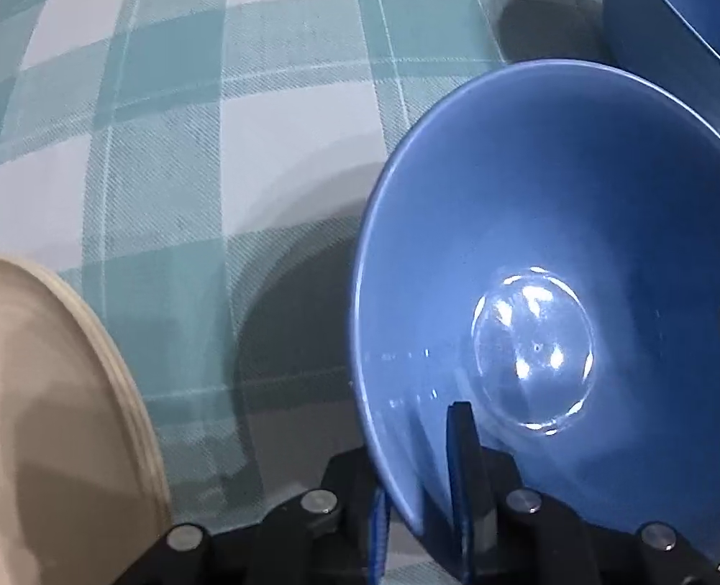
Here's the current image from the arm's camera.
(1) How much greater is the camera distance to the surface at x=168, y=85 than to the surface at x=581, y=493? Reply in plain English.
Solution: Around 6.1 cm, I think.
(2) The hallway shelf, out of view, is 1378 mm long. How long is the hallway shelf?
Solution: The hallway shelf is 1378 mm long.
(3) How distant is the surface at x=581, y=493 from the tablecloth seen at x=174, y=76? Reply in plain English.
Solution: It's about 26.7 cm.
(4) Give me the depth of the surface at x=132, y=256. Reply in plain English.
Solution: I'd say 17.9 cm.
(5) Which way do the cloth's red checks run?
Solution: The cloth has no red checks; they are teal and white.
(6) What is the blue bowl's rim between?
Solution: The bowl's rim is between the gripper's black jaws.
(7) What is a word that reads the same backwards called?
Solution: A palindrome
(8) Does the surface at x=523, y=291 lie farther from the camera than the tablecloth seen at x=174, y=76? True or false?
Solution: False
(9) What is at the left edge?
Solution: A round beige plate
